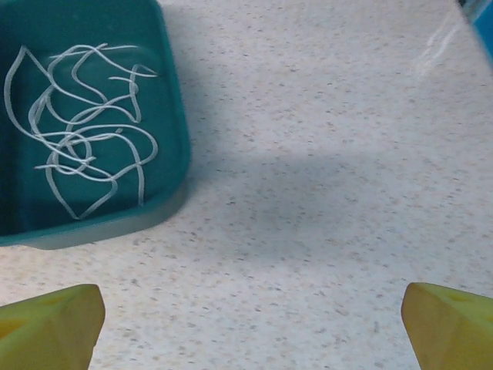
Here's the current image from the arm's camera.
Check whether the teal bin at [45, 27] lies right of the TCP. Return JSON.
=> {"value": false}
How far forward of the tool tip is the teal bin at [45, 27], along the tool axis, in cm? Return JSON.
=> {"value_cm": 26.2}
